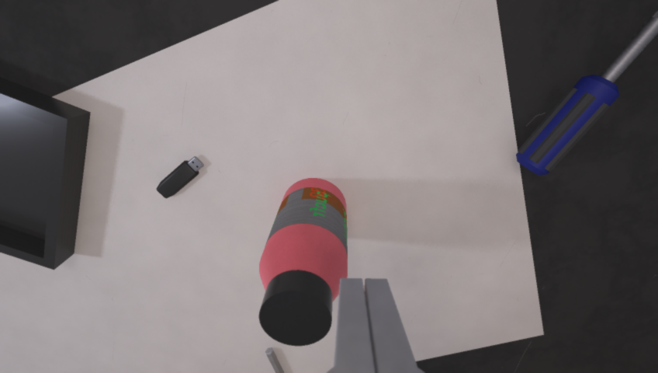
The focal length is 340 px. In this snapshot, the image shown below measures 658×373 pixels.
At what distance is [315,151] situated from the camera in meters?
0.21

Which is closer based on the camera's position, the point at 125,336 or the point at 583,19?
the point at 583,19

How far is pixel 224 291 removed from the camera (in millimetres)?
260

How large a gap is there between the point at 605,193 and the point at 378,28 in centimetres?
17.9

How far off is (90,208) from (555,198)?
31.4cm

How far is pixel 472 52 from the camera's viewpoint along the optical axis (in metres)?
0.18

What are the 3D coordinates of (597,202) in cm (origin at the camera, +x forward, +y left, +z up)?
(21.8, -17.5, -1.0)

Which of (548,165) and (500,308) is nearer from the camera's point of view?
(548,165)

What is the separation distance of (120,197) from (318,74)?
159mm

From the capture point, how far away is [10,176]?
223mm

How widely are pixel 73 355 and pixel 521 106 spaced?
0.40m

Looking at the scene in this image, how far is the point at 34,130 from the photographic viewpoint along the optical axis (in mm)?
209

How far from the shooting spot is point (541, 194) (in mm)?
218

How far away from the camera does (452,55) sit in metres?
0.18

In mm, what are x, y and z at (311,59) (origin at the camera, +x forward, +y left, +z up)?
(189, 10, 71)

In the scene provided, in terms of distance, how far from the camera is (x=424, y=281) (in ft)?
0.82
